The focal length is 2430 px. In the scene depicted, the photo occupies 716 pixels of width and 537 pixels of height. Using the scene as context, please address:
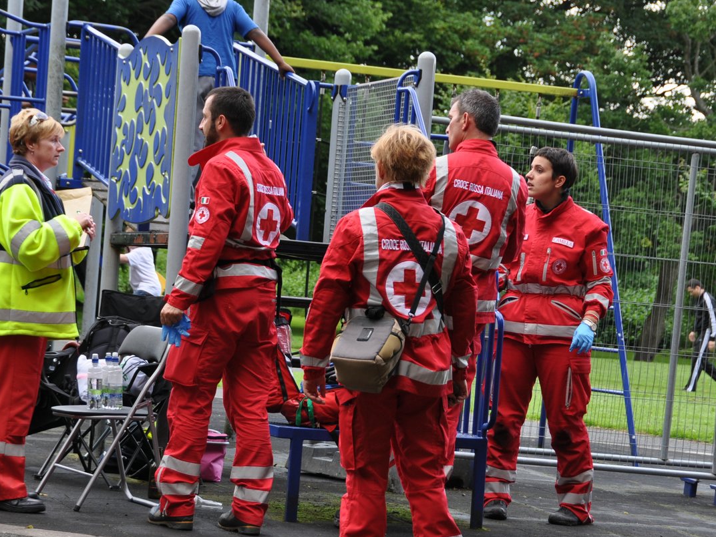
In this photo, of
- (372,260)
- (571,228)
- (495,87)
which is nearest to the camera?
(372,260)

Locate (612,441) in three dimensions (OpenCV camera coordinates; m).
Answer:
(2.14, 1.45, 20.36)

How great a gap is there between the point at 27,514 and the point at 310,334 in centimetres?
319

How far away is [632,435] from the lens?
19.6 meters

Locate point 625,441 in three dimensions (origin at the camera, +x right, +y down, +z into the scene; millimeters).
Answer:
(2249, 1457, 20405)

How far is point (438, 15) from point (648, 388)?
52.7 metres

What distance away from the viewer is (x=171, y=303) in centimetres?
1223

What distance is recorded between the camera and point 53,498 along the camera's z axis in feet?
45.3

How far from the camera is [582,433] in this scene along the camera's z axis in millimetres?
15084

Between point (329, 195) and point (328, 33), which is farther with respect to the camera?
point (328, 33)

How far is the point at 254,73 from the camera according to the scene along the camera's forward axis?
57.1 feet

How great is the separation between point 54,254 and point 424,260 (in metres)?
3.03

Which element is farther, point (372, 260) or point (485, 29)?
point (485, 29)

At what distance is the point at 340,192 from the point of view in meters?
17.1

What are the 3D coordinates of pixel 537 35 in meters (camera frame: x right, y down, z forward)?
(5.41, -7.02, 73.34)

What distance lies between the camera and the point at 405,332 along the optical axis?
9.92 m

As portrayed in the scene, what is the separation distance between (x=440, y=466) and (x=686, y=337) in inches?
389

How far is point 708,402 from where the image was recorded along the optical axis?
64.7ft

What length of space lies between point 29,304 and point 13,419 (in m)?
0.60

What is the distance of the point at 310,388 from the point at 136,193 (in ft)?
19.5

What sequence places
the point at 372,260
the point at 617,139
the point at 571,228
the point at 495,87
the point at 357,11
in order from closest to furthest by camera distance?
the point at 372,260, the point at 571,228, the point at 617,139, the point at 495,87, the point at 357,11

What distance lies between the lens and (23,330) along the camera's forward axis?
12451 millimetres

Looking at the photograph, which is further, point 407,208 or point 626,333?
point 626,333
